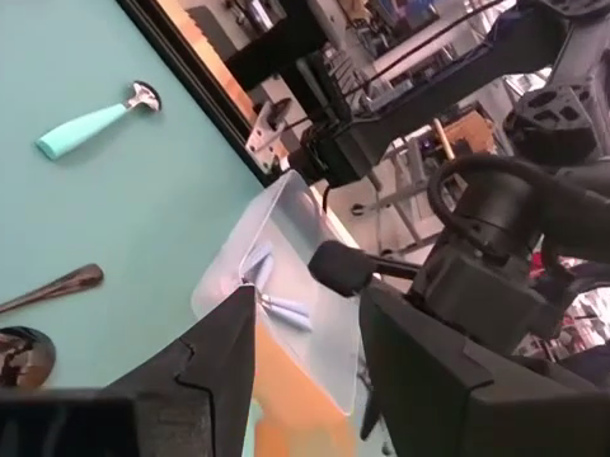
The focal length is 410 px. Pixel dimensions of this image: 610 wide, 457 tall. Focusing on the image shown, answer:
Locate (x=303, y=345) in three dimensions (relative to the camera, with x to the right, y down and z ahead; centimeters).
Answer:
(-0.3, 14.1, 49.5)

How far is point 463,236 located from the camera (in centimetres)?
27.5

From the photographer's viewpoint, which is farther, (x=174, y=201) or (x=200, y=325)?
(x=174, y=201)

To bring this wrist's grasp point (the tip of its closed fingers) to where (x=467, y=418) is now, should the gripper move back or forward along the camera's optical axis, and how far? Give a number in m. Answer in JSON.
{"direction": "back", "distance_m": 0.049}

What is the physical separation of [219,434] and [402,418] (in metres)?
0.038

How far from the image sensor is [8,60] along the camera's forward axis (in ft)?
0.989

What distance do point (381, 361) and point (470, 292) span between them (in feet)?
0.566

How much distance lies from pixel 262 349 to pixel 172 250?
0.123 m

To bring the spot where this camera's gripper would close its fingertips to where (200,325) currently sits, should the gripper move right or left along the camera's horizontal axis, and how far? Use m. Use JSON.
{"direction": "left", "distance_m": 0.022}

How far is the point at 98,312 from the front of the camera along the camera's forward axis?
10.98 inches

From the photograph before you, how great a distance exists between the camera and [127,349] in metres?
0.287

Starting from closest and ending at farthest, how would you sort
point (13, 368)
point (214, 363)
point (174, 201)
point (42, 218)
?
point (214, 363) < point (13, 368) < point (42, 218) < point (174, 201)

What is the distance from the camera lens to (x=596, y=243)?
0.786 feet

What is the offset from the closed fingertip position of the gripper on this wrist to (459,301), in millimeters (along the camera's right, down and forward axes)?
(88, 23, 137)

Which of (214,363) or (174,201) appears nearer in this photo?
(214,363)

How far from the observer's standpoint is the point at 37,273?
0.252 meters

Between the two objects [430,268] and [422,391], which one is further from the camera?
[430,268]

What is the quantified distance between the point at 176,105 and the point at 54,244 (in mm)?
268

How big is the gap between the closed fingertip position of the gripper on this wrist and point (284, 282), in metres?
0.415

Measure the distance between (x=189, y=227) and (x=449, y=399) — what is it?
0.371 metres

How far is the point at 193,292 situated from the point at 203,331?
12.22 inches

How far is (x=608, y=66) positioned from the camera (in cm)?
37.9

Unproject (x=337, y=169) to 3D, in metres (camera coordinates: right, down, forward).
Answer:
(0.043, -0.080, 0.566)

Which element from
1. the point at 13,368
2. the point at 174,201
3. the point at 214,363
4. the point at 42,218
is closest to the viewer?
the point at 214,363

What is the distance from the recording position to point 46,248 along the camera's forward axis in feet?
0.869

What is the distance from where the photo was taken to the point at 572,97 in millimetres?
292

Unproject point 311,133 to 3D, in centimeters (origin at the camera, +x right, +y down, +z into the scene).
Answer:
(0.9, -13.3, 58.5)
